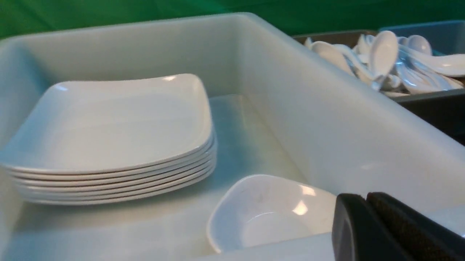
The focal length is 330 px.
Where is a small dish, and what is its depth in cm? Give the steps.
Location: (271, 210)
Edge pixels: (209, 219), (334, 195)
Size in the image = sqrt((334 - 209)^2 + (219 - 195)^2) = 127 px
Actual size: about 13.0 cm
Depth = focal length * actual size / size in the image = 330 * 13.0 / 127 = 33.8 cm
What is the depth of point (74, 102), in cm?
49.2
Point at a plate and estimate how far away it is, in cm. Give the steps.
Location: (113, 126)
Edge pixels: (17, 131), (211, 119)
Size in the image = sqrt((211 - 17)^2 + (131 - 119)^2) = 194 px
Actual size: about 23.9 cm
Depth = focal length * actual size / size in the image = 330 * 23.9 / 194 = 40.7 cm
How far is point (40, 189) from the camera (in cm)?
33.8
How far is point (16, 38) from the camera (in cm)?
51.3
